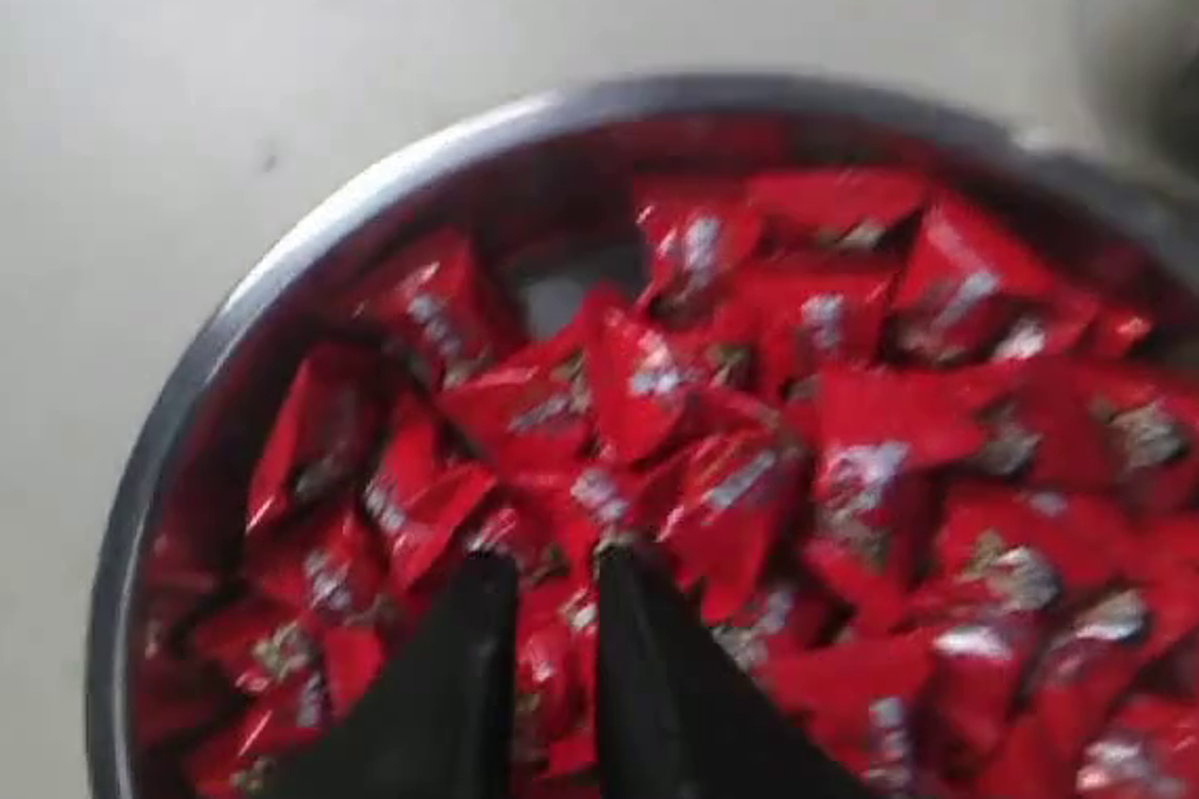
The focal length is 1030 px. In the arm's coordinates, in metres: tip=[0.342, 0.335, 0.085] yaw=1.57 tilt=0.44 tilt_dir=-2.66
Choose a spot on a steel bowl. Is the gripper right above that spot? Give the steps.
Steel bowl: at (535, 171)
Where the gripper would land: (635, 537)
Offset right in the picture ≈ -0.021 m
Offset up in the picture ≈ 0.069 m
Picture right, in the arm's axes = (cos(yaw), sin(yaw)) = (cos(1.57), sin(1.57)) = (0.001, 1.000)
Picture up, in the arm's axes = (-sin(yaw), cos(yaw)) = (-1.000, 0.001)
Move = offset right * picture right + offset up * picture up = -0.021 * (0.001, 1.000) + 0.069 * (-1.000, 0.001) = (-0.069, -0.021) m
New position = tip + move = (0.342, 0.335) + (-0.069, -0.021) = (0.273, 0.314) m
Length of the move = sqrt((-0.069)^2 + (-0.021)^2) = 0.072 m
Lined up (within 0.02 m)? 0.072 >= 0.02, so no
